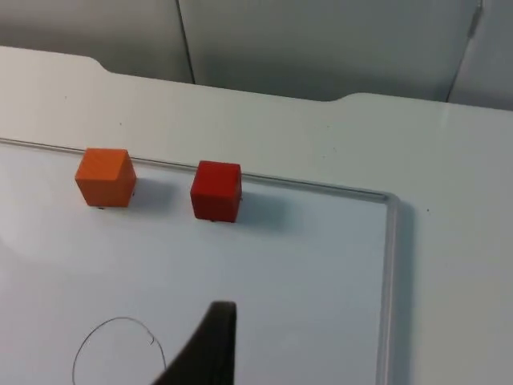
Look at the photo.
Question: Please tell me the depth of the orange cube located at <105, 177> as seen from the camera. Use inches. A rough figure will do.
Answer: about 22 in

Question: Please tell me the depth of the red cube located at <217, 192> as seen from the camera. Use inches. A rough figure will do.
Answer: about 21 in

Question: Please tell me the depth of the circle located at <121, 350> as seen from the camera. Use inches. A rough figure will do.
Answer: about 19 in

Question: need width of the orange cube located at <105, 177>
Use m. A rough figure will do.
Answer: about 0.07 m

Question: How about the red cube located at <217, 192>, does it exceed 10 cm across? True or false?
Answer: false

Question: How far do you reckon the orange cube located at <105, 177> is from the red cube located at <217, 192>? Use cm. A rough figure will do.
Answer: about 13 cm

